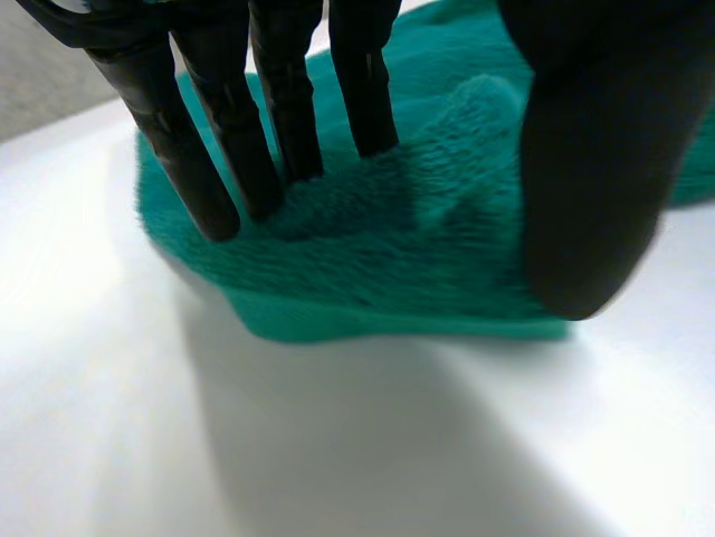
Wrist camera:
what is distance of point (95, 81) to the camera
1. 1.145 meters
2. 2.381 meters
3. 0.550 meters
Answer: 3.
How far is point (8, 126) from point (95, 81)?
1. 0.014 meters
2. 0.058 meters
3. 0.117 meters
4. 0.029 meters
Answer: 3.
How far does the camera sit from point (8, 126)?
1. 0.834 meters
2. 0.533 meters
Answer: 2.
